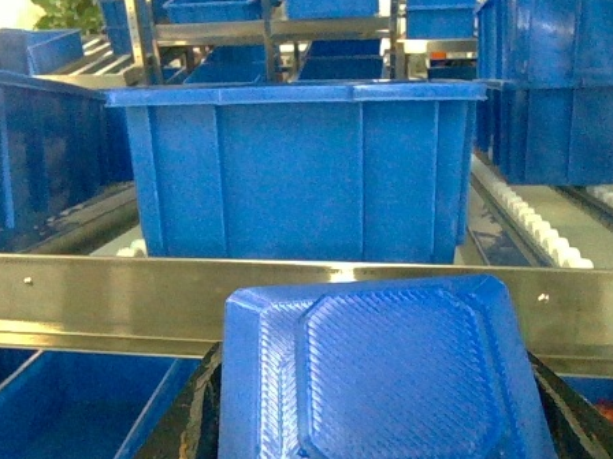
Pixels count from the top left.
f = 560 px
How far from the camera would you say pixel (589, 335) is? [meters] 0.471 meters
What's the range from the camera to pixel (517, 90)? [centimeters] 86.0 centimeters
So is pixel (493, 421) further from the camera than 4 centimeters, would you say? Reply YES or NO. YES
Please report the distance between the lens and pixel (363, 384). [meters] 0.065 meters
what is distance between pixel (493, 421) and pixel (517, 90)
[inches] 34.9 inches
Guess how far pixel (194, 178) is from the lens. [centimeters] 53.2 centimeters
